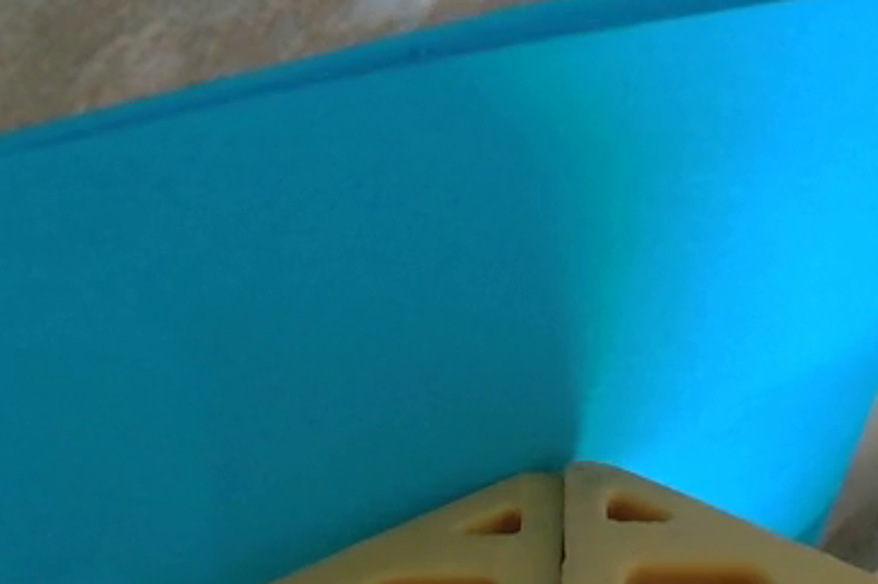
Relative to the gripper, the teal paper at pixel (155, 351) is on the left.
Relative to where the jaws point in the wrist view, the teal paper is 3.6 cm up.
